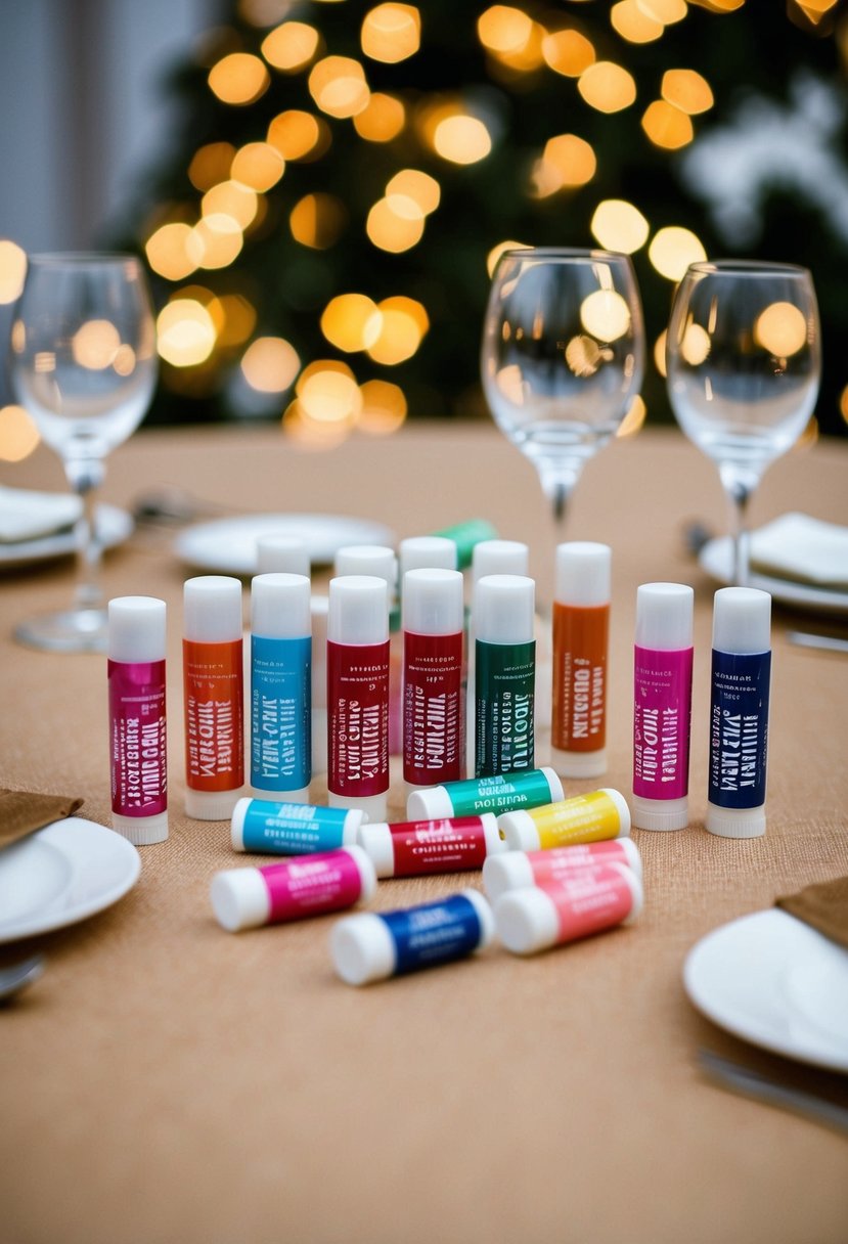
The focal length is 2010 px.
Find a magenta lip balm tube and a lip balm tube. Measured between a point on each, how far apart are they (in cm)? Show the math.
Magenta lip balm tube: pixel (663, 706), depth ≈ 61.4 cm
Lip balm tube: pixel (739, 712), depth ≈ 60.6 cm
Offset across the image ≈ 2.2 cm
Depth offset = 61.4 - 60.6 = 0.8 cm
Distance = √(offset across the image² + depth offset²) = √(2.2² + 0.8²) = 2.3 cm
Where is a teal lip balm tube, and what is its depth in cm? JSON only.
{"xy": [503, 674], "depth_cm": 62.5}
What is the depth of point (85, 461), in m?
0.783
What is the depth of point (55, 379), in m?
0.757
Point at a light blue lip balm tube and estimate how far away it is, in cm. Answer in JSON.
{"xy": [280, 686], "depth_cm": 62.0}
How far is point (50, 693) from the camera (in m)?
0.726
